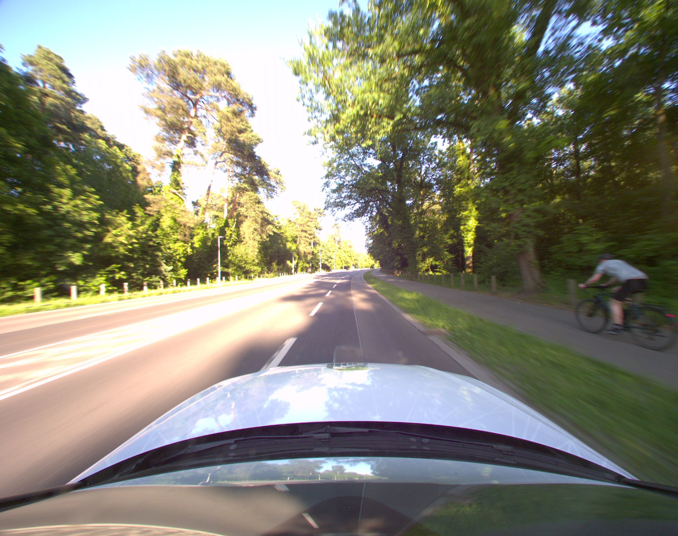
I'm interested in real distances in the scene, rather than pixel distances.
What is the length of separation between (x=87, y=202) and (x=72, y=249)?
439 centimetres

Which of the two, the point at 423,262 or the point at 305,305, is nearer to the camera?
the point at 305,305

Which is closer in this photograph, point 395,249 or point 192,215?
point 192,215

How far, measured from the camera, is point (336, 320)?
7496mm

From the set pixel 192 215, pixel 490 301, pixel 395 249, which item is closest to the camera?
pixel 490 301

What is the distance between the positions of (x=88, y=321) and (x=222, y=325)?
462 cm

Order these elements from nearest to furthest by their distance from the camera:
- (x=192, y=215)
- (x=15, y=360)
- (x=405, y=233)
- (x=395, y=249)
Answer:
(x=15, y=360)
(x=192, y=215)
(x=405, y=233)
(x=395, y=249)

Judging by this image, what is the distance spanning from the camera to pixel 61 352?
476 centimetres

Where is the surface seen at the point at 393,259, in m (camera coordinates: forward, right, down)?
(46.32, 9.12, -1.21)

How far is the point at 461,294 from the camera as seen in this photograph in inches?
493

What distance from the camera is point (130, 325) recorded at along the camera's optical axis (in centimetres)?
703

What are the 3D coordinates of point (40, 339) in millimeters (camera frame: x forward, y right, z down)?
(5744, -6873, 1631)

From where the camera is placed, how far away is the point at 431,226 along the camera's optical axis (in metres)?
30.6

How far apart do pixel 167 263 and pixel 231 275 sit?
457 inches

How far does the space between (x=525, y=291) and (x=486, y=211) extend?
3501 millimetres

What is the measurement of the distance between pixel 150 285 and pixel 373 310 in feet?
64.4

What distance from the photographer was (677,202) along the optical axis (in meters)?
13.4

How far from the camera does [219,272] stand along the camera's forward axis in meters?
32.6

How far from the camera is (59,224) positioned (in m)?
14.6

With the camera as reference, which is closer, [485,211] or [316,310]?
[316,310]

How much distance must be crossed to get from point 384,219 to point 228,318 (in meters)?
40.4

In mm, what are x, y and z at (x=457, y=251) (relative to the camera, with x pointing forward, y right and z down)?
(35348, 15897, -2072)

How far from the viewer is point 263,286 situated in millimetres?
21616
